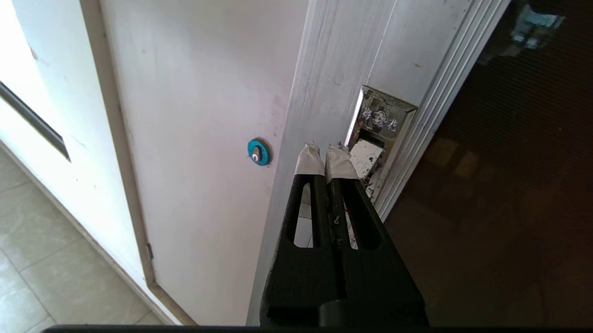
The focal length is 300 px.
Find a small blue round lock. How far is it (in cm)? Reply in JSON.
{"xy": [258, 151], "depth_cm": 53.8}
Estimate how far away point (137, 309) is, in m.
1.236
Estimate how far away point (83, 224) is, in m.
1.461
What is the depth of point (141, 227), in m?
1.088
